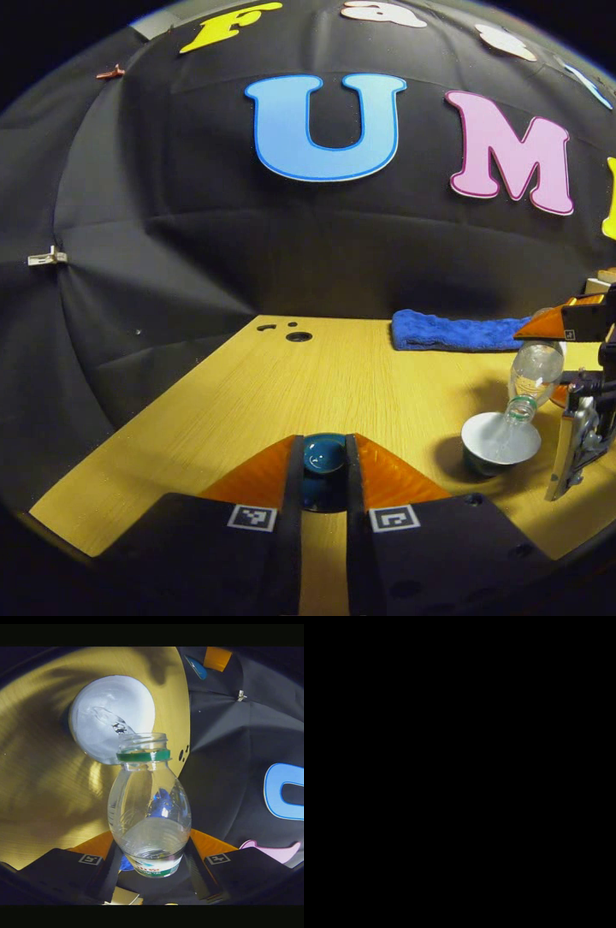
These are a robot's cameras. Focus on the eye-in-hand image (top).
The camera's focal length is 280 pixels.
Question: is the wooden tabletop located at <318, 376> closer than 20 cm to the camera
(Y/N)
Answer: N.

Question: is the blue towel located at <455, 332> closer than 100 cm to the camera
(Y/N)
Answer: Y.

Question: is the teacup lid located at <323, 453> closer than 9 cm to the camera
(Y/N)
Answer: N.

Question: is the spot at pixel <197, 438> closer than 12 cm to the camera
(Y/N)
Answer: N.

Question: is the spot at pixel <398, 268> closer than 30 cm to the camera
(Y/N)
Answer: N.

